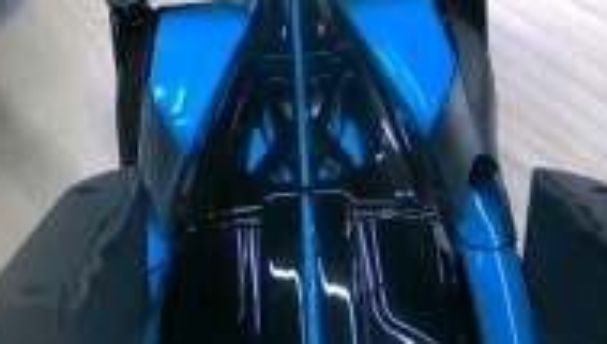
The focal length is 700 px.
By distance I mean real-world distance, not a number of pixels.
Distance of the spot at (114, 8) relative to the spot at (313, 14)? Answer in a sentence.
A straight line from the spot at (313, 14) to the spot at (114, 8) would be 1.3 inches long.
Measure how far the spot at (56, 136) and the spot at (309, 27) are from each other. Answer in a sentence.
The segment joining the spot at (56, 136) and the spot at (309, 27) has a length of 2.8 inches.
What's the distance from my viewpoint to the spot at (309, 27)? Answer in a sentence.
The range from the camera to the spot at (309, 27) is 4.2 inches.
From the camera, how far is the spot at (81, 27)? Answer in a sentence.
The estimated depth of the spot at (81, 27) from the camera is 6.6 inches.
Let me know the depth of the spot at (281, 139). Answer in a sentence.
The distance between the lens and the spot at (281, 139) is 3.7 inches.
